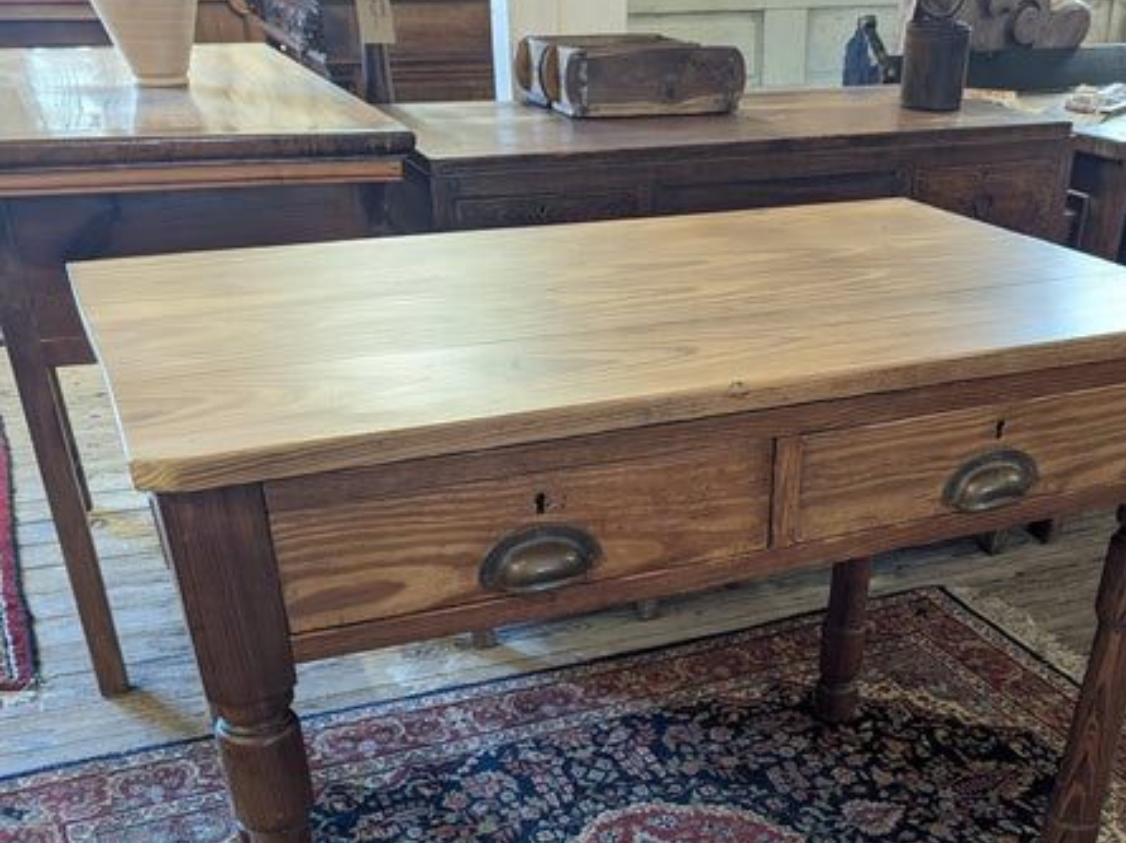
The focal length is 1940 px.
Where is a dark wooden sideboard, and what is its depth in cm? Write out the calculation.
Position in the image: (732, 163)
Edge pixels: (408, 163), (1071, 158)
Apparent size = √((1071 − 408)² + (163 − 158)²) = 663 px
Real size ≈ 90.5 cm
Depth = focal length × real size / apparent size = 1940 × 90.5 / 663 = 264.8 cm
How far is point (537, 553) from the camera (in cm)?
166.3
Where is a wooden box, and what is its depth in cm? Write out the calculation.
Position in the image: (628, 74)
Edge pixels: (517, 69), (742, 82)
Apparent size = √((742 − 517)² + (82 − 69)²) = 225 px
Real size ≈ 32.0 cm
Depth = focal length × real size / apparent size = 1940 × 32.0 / 225 = 275.9 cm
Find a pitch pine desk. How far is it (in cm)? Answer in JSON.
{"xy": [628, 464], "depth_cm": 166.9}
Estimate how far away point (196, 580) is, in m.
1.55
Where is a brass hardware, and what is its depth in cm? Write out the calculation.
Position in the image: (540, 560)
Edge pixels: (479, 573), (598, 548)
Apparent size = √((598 − 479)² + (573 − 548)²) = 122 px
Real size ≈ 10.4 cm
Depth = focal length × real size / apparent size = 1940 × 10.4 / 122 = 165.4 cm
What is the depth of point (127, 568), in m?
3.04
